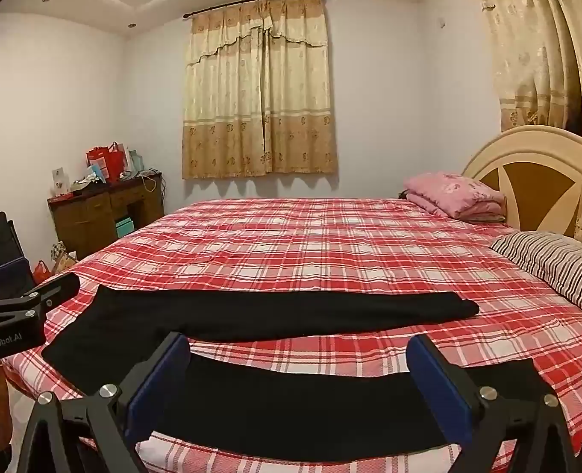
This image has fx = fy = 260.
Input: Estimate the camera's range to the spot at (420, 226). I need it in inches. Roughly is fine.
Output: 39 in
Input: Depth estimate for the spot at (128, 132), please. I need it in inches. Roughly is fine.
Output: 98 in
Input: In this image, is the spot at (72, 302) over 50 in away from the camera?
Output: no
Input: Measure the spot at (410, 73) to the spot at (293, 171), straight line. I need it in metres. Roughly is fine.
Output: 1.52 m
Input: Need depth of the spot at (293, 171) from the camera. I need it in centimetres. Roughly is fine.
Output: 237 cm
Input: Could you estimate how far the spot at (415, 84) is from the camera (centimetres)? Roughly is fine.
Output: 198 cm
